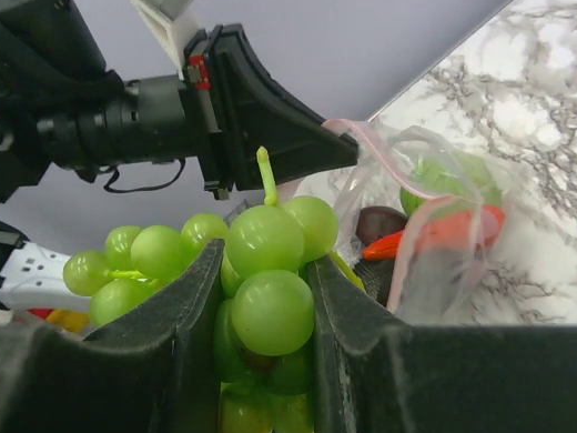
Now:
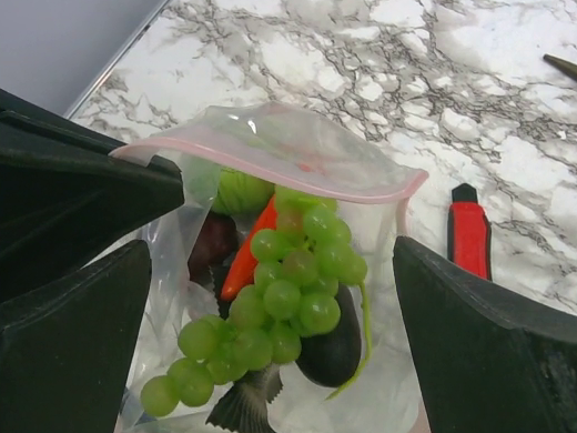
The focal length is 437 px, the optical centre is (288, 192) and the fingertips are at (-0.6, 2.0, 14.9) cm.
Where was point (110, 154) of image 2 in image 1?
[321, 125]
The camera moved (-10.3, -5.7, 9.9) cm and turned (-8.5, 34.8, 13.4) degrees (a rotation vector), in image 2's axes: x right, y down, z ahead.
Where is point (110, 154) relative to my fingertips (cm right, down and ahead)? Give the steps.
Match in image 1: (321, 125)
Lens distortion: small
Without the rotation = (321, 125) rotated by (8.5, -34.8, -13.4) degrees = (-3, 66)
Disparity in x = -3 - 110 = -113 px
Pixels from centre = -3 - 288 = -291 px
Depth = (focal length · move right - pixels from centre · move ahead) / disparity = (437 · (-10.3) - (-291) · 9.9) / (-113) = (-4501.1 - (-2880.9)) / (-113) = -1620.2 / (-113) = 14.3 cm
Right of the camera = (x - centre x) · depth / focal length = (110 - 288) · 14.3 / 437 = -5.8 cm
Down from the camera = (y - centre y) · depth / focal length = (154 - 192) · 14.3 / 437 = -1.2 cm
From the fingertips = (right, down, depth) - fingertips = (-5.8, -1.2, 14.3) - (-0.6, 2.0, 14.9) = (-5.2, -3.2, -0.6) cm
Is that point where the fingertips would close? no
